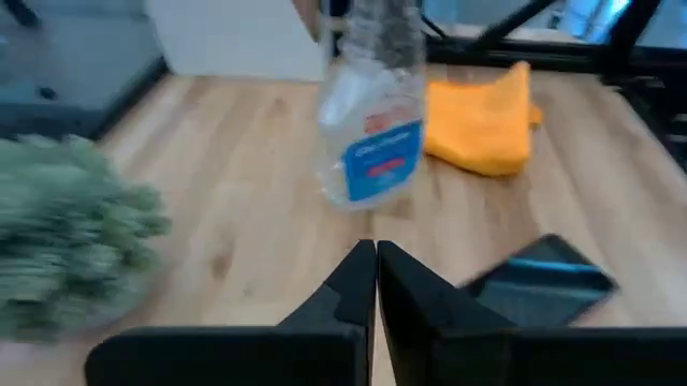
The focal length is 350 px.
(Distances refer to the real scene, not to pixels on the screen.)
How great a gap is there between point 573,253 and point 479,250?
9.3 cm

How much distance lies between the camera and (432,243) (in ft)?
1.19

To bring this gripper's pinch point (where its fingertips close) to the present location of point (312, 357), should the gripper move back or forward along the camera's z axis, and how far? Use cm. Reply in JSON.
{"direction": "back", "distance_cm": 7.5}

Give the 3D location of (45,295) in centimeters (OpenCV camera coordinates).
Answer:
(-18.5, 6.1, 21.2)

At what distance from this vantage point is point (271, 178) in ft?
1.43

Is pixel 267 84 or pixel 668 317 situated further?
pixel 267 84

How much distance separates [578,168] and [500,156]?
0.412ft

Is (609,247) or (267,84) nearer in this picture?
(609,247)

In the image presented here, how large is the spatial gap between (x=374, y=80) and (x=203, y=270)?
0.24m

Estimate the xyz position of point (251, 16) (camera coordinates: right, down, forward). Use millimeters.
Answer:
(-136, -259, 496)

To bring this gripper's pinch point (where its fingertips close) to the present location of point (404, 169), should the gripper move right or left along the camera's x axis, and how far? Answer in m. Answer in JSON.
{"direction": "right", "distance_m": 0.048}

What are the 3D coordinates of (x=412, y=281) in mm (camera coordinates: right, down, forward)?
(14, 19, 76)

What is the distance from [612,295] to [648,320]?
30 millimetres

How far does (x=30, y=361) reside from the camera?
284 mm

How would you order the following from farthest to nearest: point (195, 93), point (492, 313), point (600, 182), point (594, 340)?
point (195, 93)
point (600, 182)
point (492, 313)
point (594, 340)

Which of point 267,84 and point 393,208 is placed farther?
point 267,84

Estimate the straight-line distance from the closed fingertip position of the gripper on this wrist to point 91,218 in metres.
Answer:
0.21

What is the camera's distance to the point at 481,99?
49.5 centimetres

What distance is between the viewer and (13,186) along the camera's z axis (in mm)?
225

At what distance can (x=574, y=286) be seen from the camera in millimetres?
320

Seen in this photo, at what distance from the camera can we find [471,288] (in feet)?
1.05

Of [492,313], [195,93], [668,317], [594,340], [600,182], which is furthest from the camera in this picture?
[195,93]

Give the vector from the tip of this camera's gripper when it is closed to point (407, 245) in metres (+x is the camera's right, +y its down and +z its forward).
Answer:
(0.053, 0.031, 0.252)

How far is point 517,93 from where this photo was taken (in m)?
0.45

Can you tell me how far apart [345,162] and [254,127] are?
0.26 meters

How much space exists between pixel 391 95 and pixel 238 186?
23.5 cm

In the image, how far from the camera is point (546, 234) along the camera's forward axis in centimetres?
36.8
